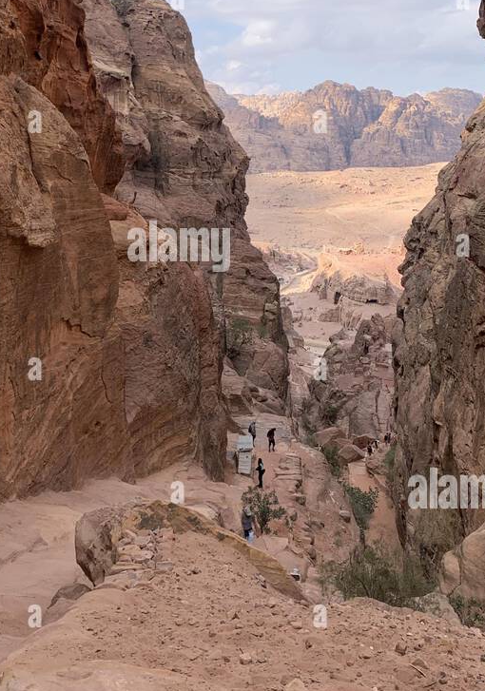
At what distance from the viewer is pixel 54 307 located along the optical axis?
41.9 ft

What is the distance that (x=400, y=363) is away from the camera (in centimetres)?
3436

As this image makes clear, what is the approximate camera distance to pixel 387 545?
83.4 ft

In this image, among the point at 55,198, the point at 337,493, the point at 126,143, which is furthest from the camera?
the point at 126,143

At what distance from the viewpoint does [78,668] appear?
13.2 ft

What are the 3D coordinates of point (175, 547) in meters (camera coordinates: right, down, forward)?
(-0.60, 1.74, 6.49)

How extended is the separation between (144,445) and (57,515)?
6959 millimetres

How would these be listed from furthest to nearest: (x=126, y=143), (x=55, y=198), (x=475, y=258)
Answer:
(x=126, y=143) > (x=475, y=258) > (x=55, y=198)

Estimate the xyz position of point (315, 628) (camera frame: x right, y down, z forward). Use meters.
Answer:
(0.48, 1.91, 5.18)

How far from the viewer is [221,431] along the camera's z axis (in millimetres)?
24455

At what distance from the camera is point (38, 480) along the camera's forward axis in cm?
1212

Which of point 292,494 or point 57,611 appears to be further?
point 292,494

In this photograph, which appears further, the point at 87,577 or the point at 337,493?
the point at 337,493

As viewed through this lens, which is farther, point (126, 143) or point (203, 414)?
point (126, 143)

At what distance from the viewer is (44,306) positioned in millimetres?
12354

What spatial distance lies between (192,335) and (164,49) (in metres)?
26.3

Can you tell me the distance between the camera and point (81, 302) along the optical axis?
13795 millimetres

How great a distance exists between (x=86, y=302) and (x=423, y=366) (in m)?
17.7

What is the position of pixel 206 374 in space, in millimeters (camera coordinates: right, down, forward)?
(-1200, 913, 23767)

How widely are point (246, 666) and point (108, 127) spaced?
1845 cm

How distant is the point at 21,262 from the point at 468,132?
1663 inches

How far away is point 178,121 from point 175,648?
38574 mm

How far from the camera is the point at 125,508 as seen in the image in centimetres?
716
